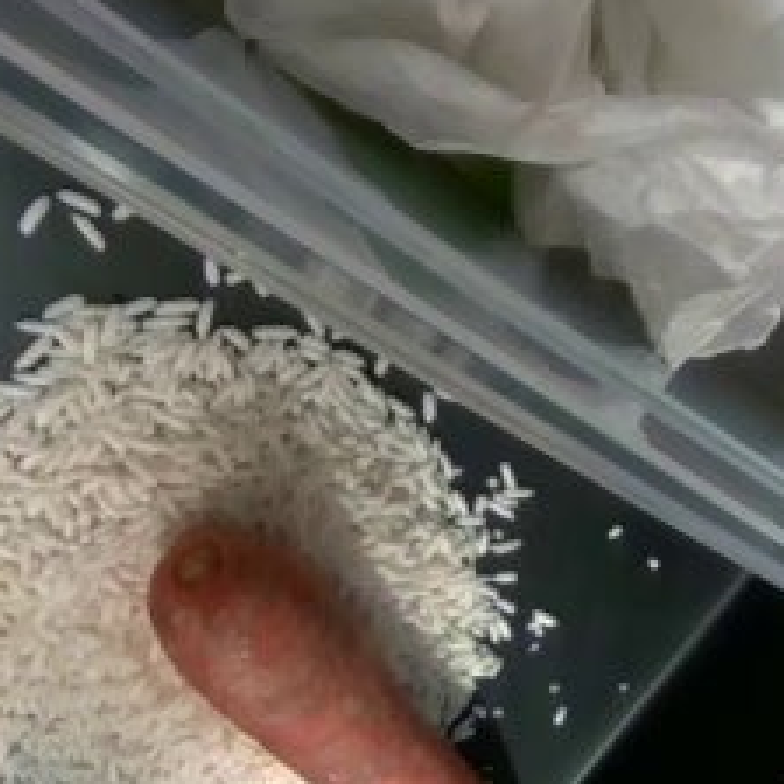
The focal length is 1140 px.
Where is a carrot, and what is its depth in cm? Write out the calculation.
Location: (264, 645)
Opposite edges: (290, 764), (387, 667)
Apparent size = √((387 − 290)² + (764 − 667)²) = 137 px
True size ≈ 2.3 cm
Distance = focal length × true size / apparent size = 1140 × 2.3 / 137 = 19.1 cm
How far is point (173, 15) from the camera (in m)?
0.15
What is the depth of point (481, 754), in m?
0.26
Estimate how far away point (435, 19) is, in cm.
14.8
